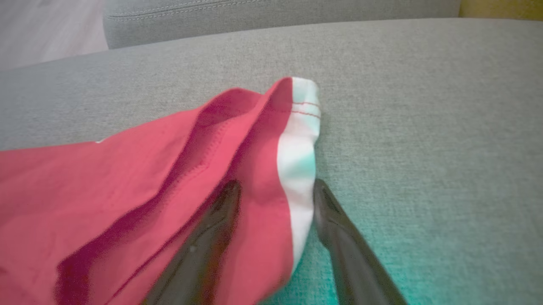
Find the depth of point (451, 117). [inches] Digits only.

4.1

How far away from the viewer does point (326, 74) sit? [inches] Digits only.

5.2

What's nearer the camera in this picture, point (74, 77) or point (460, 203)?

point (460, 203)

Say which is more distant from the camera: point (481, 164) or point (123, 110).

point (123, 110)

